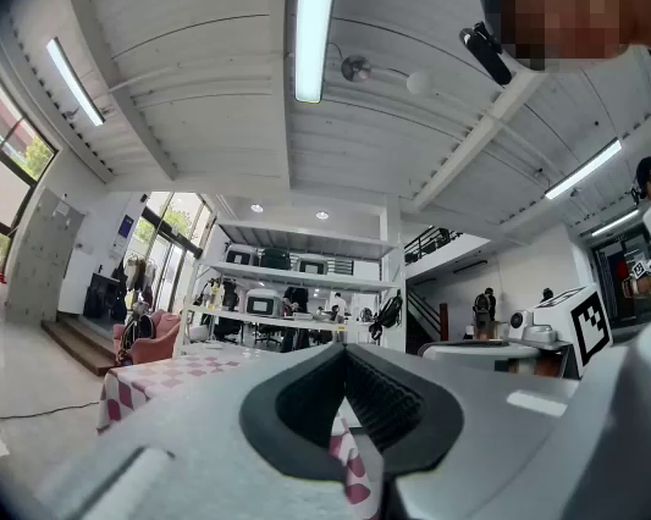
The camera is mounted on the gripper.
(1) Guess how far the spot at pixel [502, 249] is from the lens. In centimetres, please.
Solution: About 339.6 centimetres
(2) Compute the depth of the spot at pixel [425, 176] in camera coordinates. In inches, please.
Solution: About 83.2 inches
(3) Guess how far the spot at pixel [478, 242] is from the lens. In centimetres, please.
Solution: About 339.3 centimetres
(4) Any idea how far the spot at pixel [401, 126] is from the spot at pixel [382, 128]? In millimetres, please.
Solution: About 192 millimetres
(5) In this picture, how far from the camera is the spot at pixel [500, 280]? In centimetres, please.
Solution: About 341.6 centimetres
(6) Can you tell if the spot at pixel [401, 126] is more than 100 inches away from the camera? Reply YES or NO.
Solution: NO
